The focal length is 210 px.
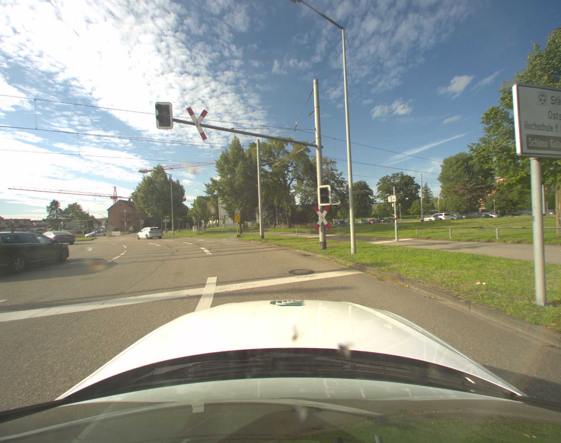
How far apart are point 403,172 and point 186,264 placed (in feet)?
256

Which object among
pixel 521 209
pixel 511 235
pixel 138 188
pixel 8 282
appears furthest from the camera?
pixel 521 209

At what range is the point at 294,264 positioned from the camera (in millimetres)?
7535

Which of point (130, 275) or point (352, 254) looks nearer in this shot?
point (130, 275)

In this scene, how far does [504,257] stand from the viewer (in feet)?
21.3

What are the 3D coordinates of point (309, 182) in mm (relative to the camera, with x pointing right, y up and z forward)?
(4418, 6669, 37272)

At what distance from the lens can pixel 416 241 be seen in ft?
41.1

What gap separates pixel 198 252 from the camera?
458 inches

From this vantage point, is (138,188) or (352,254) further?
(138,188)

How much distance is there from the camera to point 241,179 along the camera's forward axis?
21090 mm

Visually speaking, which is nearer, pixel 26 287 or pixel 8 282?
pixel 26 287

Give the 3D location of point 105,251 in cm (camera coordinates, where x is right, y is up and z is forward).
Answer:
(-1188, -204, 1394)

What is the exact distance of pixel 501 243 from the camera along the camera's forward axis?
972cm

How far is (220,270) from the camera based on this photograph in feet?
22.4

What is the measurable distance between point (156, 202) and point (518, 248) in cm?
3974

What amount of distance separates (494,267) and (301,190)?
3619 centimetres

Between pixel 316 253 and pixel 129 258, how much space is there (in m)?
9.10

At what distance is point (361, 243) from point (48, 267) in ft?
48.1

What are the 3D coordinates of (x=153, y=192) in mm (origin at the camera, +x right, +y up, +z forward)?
(-21080, 4346, 33726)

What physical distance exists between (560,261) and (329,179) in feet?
111

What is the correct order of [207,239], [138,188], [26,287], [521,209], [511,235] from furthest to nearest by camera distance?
[521,209] → [138,188] → [207,239] → [511,235] → [26,287]

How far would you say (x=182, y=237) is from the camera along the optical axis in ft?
96.9

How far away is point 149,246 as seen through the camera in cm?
1669
